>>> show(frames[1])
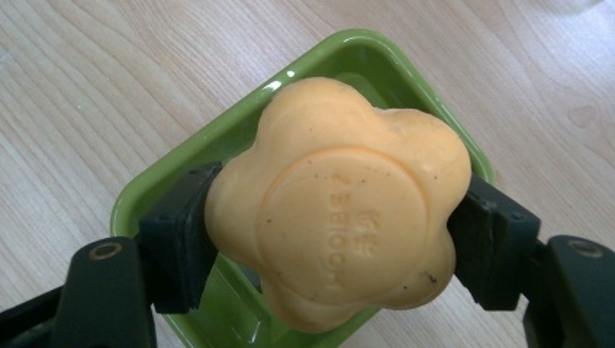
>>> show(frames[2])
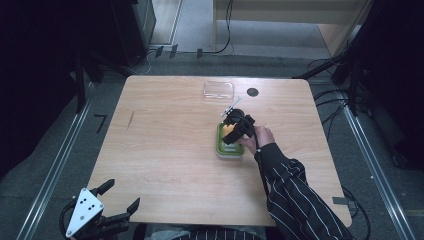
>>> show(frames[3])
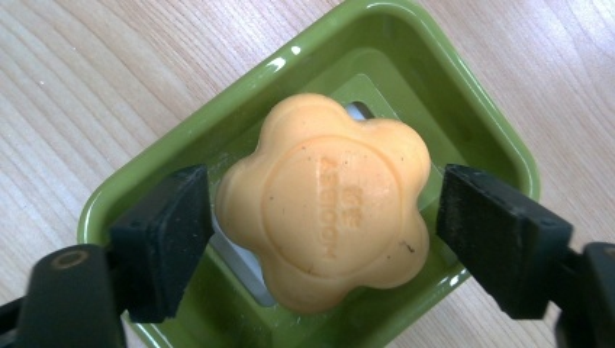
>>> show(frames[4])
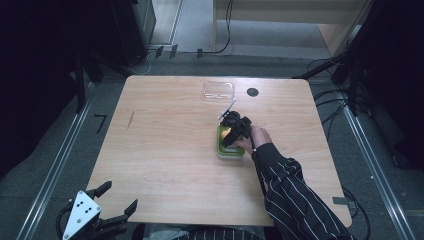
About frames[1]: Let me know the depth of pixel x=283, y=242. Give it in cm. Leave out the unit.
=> 6.3
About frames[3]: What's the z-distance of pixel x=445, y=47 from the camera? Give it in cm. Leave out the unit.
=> 10.0
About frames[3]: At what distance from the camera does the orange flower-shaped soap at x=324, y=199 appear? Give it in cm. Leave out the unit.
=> 8.3
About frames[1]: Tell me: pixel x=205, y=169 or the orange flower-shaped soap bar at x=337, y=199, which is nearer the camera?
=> orange flower-shaped soap bar at x=337, y=199
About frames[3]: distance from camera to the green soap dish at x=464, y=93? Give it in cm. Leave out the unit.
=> 10.2
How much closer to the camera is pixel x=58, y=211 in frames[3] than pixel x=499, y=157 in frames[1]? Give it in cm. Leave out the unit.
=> 3.3
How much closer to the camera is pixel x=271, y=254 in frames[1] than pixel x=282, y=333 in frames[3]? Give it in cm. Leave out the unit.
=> 5.5
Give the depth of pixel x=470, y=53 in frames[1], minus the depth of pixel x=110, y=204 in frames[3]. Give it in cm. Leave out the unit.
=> 7.2
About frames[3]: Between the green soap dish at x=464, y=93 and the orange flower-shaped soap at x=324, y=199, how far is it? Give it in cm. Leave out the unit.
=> 6.1
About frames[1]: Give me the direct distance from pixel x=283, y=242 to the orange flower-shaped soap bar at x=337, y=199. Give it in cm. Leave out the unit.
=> 1.4
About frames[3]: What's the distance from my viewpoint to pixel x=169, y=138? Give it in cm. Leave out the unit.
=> 9.3
